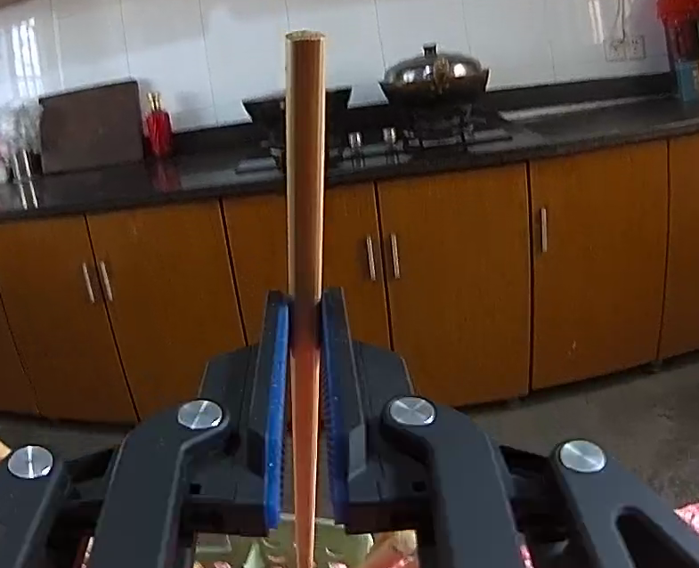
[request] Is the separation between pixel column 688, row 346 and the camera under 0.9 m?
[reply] nope
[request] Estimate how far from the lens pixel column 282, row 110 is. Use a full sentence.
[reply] The distance from the camera to pixel column 282, row 110 is 1.35 m.
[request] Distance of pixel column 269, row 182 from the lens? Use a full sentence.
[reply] Relative to the camera, pixel column 269, row 182 sits at a depth of 1.25 m.
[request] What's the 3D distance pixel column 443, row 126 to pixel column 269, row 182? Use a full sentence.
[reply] Taking depth into account, pixel column 443, row 126 and pixel column 269, row 182 are 0.52 m apart.
